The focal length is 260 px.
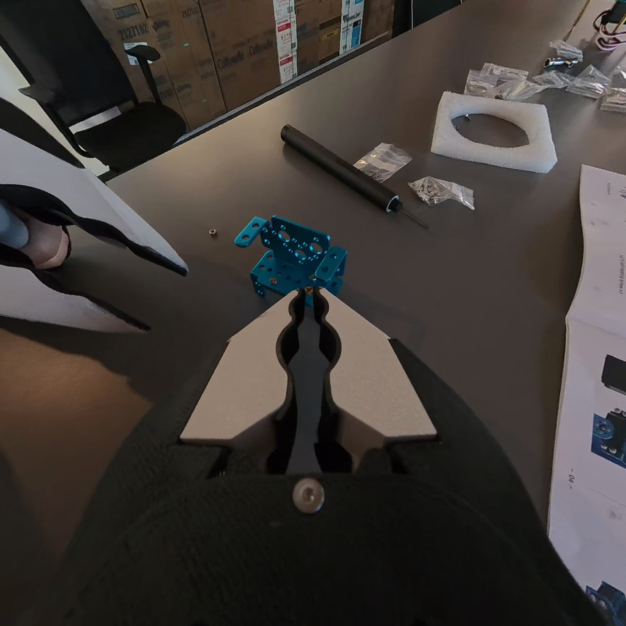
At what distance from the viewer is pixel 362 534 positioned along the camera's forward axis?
4.5 centimetres

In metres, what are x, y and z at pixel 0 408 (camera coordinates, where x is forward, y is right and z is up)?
(0.156, -0.185, -0.057)

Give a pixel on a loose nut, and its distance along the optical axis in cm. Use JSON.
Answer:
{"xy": [213, 232], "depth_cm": 22.3}

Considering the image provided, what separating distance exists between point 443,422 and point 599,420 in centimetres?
15.9

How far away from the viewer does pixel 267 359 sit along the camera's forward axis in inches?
3.44

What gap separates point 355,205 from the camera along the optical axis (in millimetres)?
243

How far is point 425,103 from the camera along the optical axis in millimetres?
336

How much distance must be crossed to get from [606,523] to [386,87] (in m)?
0.471

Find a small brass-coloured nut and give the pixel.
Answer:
[308,290]

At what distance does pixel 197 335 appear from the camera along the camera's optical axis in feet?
0.587

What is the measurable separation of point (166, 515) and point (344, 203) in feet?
0.808

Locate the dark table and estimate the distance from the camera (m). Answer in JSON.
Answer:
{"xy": [440, 271], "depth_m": 0.206}

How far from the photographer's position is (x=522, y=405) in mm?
157

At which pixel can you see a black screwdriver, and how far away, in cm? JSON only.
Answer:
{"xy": [338, 166], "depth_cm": 24.9}

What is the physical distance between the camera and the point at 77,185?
0.123 meters

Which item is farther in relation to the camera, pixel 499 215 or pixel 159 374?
pixel 499 215

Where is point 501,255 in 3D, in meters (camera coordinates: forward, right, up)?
(0.213, 0.153, 0.047)

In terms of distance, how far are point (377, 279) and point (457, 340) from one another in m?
0.070

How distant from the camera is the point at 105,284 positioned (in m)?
0.199

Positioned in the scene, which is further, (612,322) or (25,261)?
(612,322)

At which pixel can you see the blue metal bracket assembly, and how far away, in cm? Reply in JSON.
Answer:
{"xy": [294, 257], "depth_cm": 16.7}

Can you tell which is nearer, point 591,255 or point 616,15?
point 591,255
